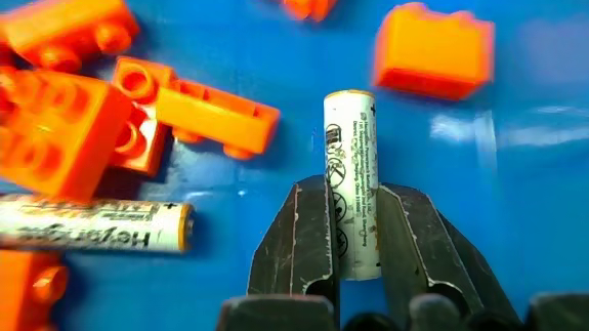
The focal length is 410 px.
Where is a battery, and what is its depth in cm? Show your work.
Location: (349, 110)
Endpoints: (348, 90), (356, 278)
Size in pixels = √((356 − 348)² + (278 − 90)²) = 188 px
Actual size ≈ 5.4 cm
Depth = focal length × actual size ÷ size in pixels = 410 × 5.4 ÷ 188 = 11.8 cm
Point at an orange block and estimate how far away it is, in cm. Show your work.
Location: (431, 53)
Endpoints: (427, 94), (442, 15)
Size in pixels = √((442 − 427)² + (94 − 15)²) = 80 px
Actual size ≈ 2.4 cm
Depth = focal length × actual size ÷ size in pixels = 410 × 2.4 ÷ 80 = 12.3 cm
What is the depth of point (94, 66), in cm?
12.6
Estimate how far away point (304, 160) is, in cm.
12.4
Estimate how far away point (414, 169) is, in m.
0.127
